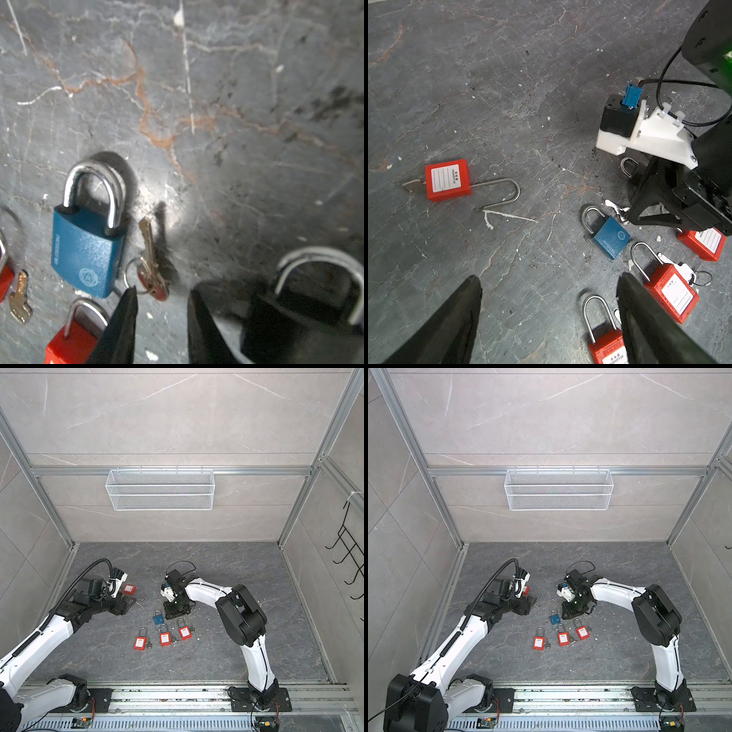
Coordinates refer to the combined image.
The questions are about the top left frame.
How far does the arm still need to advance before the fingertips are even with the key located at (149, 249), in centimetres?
0.9 cm.
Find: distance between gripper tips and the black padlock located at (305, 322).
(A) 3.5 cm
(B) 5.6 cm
B
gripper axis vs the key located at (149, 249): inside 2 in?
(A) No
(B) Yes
B
